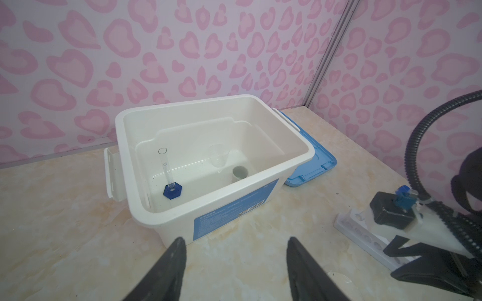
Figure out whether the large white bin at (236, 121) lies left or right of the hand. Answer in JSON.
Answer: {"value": "right"}
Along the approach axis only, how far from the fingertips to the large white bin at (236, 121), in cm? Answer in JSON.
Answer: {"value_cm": 39.7}
